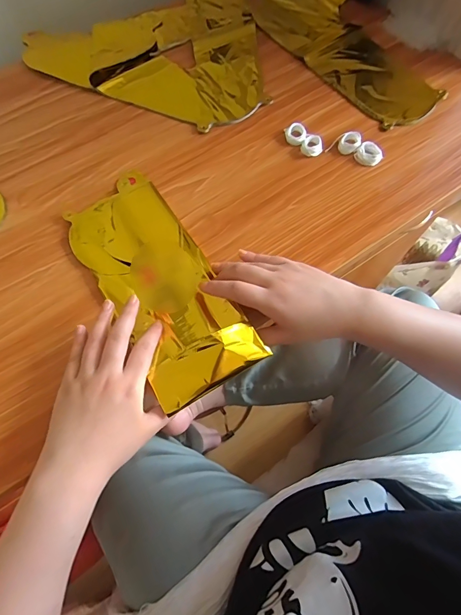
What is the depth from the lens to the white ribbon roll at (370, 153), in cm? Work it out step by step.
Edges: (353, 154), (383, 154)
Actual size across the line of sight ≈ 4.0 cm
Size in the image = 383 - 353 = 30 px
Focal length ≈ 360 px
Depth = focal length × actual size / size in the image = 360 × 4.0 / 30 = 48.0 cm
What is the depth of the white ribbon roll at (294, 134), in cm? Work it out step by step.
Edges: (295, 122), (295, 146)
Actual size across the line of sight ≈ 3.3 cm
Size in the image = 146 - 122 = 24 px
Depth = focal length × actual size / size in the image = 360 × 3.3 / 24 = 49.5 cm
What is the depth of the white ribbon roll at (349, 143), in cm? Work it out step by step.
Edges: (337, 143), (362, 143)
Actual size across the line of sight ≈ 3.3 cm
Size in the image = 362 - 337 = 25 px
Depth = focal length × actual size / size in the image = 360 × 3.3 / 25 = 47.5 cm
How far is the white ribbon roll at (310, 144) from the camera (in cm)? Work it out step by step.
Edges: (300, 147), (323, 147)
Actual size across the line of sight ≈ 3.1 cm
Size in the image = 323 - 300 = 23 px
Depth = focal length × actual size / size in the image = 360 × 3.1 / 23 = 48.5 cm
